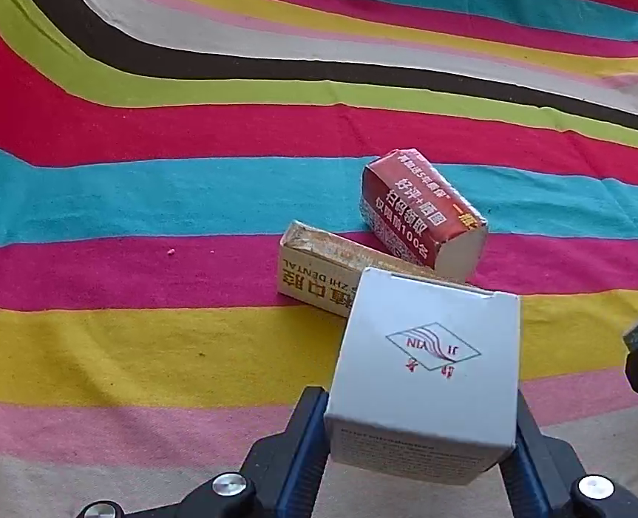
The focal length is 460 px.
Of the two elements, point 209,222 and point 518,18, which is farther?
point 518,18

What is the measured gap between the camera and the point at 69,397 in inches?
6.00

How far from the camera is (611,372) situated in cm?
17.6

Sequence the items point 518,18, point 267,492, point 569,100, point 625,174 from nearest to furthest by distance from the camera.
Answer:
1. point 267,492
2. point 625,174
3. point 569,100
4. point 518,18

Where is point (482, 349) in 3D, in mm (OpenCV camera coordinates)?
(36, 20, 94)

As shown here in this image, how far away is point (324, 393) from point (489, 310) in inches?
1.73

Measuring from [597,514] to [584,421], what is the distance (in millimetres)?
123

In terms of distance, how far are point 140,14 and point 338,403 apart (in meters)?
0.391

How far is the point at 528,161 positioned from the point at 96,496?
314mm

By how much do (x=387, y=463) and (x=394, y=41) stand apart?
0.426 meters

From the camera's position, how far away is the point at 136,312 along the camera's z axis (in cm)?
18.2

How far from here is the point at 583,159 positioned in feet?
1.007

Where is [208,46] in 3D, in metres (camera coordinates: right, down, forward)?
(-0.102, -0.182, 0.360)

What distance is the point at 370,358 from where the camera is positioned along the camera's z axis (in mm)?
94

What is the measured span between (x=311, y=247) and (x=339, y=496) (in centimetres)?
9.0

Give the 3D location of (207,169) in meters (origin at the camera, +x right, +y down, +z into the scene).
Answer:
(-0.064, -0.050, 0.250)

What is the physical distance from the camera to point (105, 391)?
156 millimetres

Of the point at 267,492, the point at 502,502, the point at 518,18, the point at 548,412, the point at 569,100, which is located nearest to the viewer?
the point at 267,492

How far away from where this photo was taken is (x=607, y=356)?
18.2cm

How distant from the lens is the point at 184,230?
0.216 meters

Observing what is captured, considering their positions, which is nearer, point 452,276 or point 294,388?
point 294,388

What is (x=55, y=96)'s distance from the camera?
263 millimetres

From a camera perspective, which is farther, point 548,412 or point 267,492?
point 548,412
